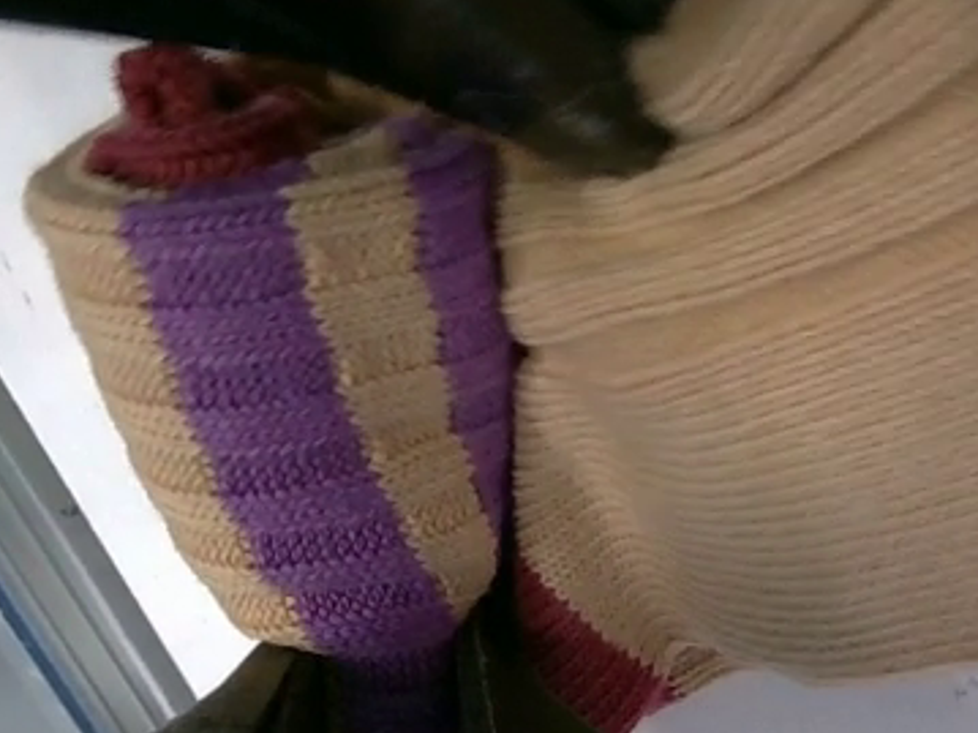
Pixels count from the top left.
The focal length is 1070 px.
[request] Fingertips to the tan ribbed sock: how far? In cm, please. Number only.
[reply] 7.9
